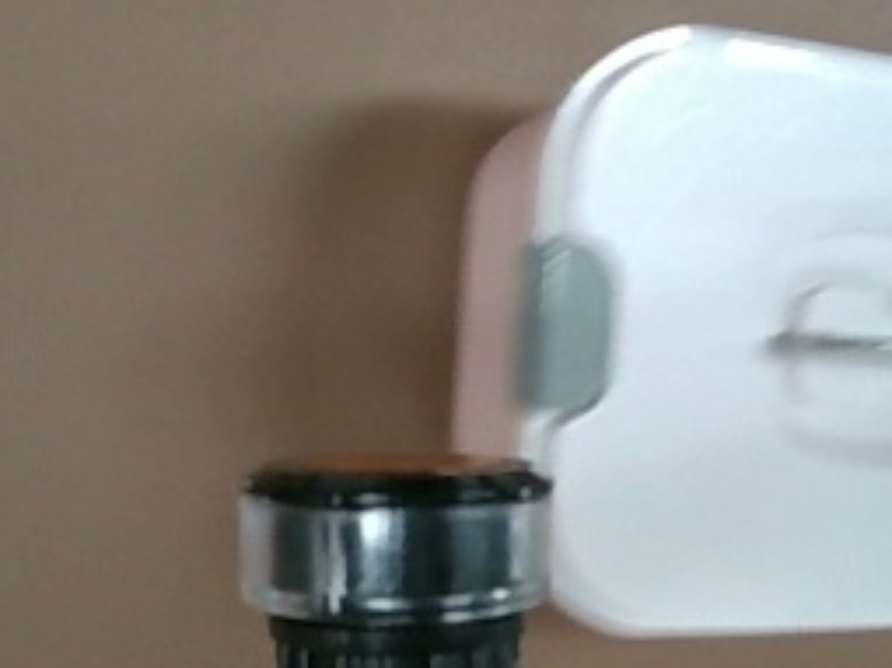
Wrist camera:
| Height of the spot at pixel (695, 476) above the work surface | 15 cm |
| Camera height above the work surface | 61 cm |
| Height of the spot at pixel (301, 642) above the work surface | 47 cm |
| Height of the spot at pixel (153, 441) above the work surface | 0 cm |
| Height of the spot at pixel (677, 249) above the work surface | 15 cm |
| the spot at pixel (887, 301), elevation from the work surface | 15 cm |
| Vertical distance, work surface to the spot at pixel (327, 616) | 48 cm |
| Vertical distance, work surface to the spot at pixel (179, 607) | 0 cm |
